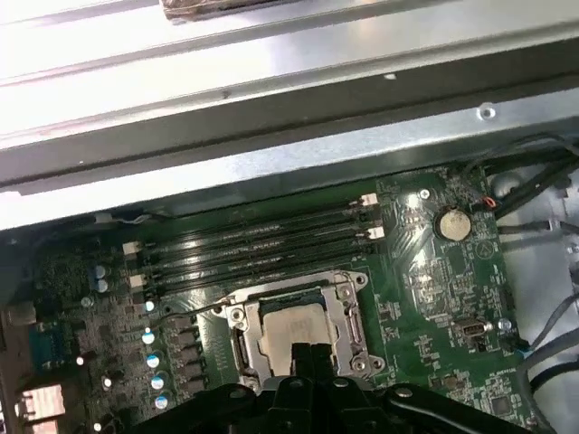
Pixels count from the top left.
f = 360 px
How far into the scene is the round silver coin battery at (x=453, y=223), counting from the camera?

23 cm.

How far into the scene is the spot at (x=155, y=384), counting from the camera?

22 cm.

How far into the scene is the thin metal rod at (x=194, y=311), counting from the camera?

23 cm.

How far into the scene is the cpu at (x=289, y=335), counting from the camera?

22 cm.

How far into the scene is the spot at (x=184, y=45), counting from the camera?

26 cm.

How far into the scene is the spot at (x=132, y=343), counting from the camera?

23 cm.

